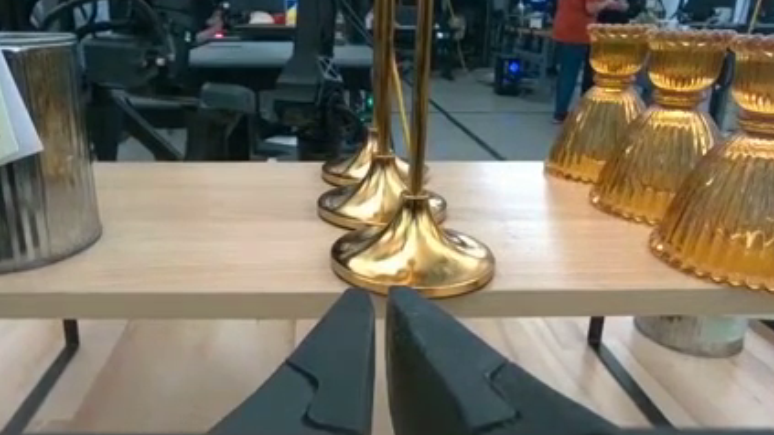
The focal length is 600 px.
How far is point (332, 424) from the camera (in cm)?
5.9
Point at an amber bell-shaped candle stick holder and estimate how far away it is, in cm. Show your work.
Position in the image: (751, 227)
Endpoints: (748, 286), (759, 38)
Size in pixels = sqrt((759 - 748)**2 + (286 - 38)**2) = 248 px
Physical size ~ 9.6 cm
Distance = focal length * physical size / size in pixels = 600 * 9.6 / 248 = 23.2 cm
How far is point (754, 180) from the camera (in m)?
0.24
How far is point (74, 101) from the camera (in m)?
0.25
